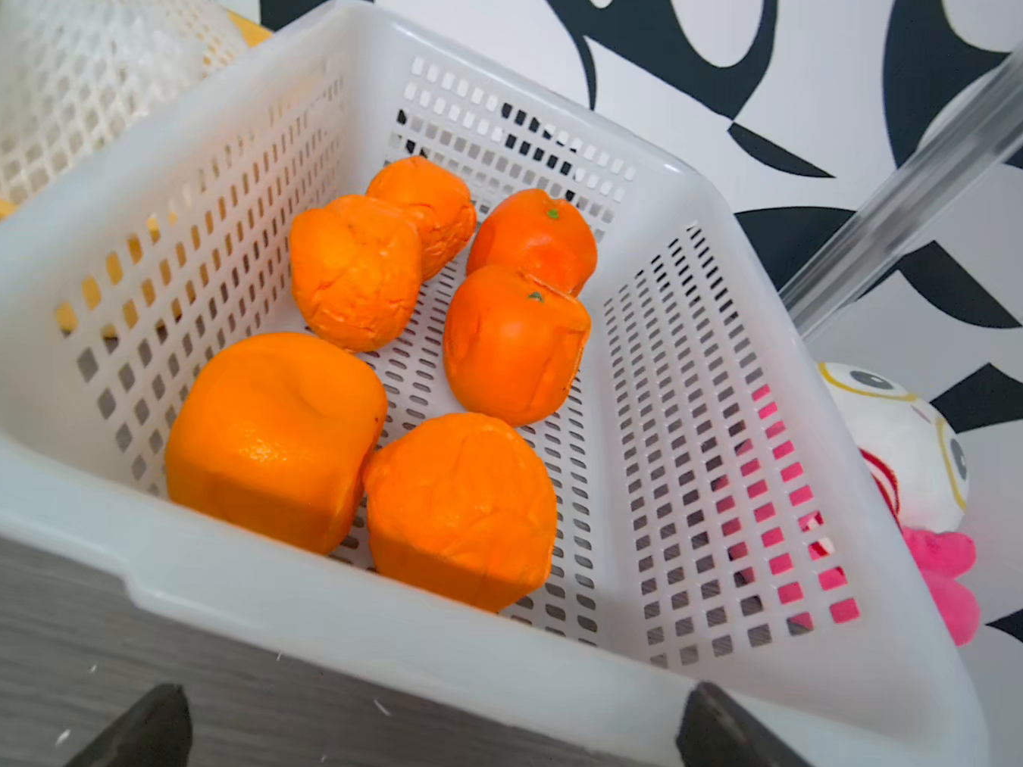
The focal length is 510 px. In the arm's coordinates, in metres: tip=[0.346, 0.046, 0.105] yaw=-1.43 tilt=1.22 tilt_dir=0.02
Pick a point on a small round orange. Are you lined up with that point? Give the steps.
Small round orange: pixel (355, 249)
Going straight down, the gripper lands at: (445, 706)
Gap right in the image ≈ -0.034 m
Gap up in the image ≈ 0.184 m
Image right, in the arm's axes = (cos(yaw), sin(yaw)) = (cos(-1.43), sin(-1.43)) = (0.140, -0.990)
Image up, in the arm's axes = (-sin(yaw), cos(yaw)) = (0.990, 0.140)
Move = gap right * image right + gap up * image up = -0.034 * (0.140, -0.990) + 0.184 * (0.990, 0.140) = (0.177, 0.059) m
Goal = tip + move = (0.346, 0.046) + (0.177, 0.059) = (0.523, 0.105) m
Distance to move = sqrt(0.177^2 + 0.059^2) = 0.187 m
Lined up (within 0.02 m)? 0.187 >= 0.02, so no
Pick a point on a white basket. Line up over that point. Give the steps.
White basket: pixel (699, 454)
Going straight down, the gripper lands at: (445, 706)
Gap right in the image ≈ 0.137 m
Gap up in the image ≈ 0.122 m
Image right, in the arm's axes = (cos(yaw), sin(yaw)) = (cos(-1.43), sin(-1.43)) = (0.140, -0.990)
Image up, in the arm's axes = (-sin(yaw), cos(yaw)) = (0.990, 0.140)
Move = gap right * image right + gap up * image up = 0.137 * (0.140, -0.990) + 0.122 * (0.990, 0.140) = (0.140, -0.119) m
Goal = tip + move = (0.346, 0.046) + (0.140, -0.119) = (0.486, -0.073) m
Distance to move = sqrt(0.140^2 + (-0.119)^2) = 0.184 m
Lined up already (within 0.02 m)? 0.184 >= 0.02, so no
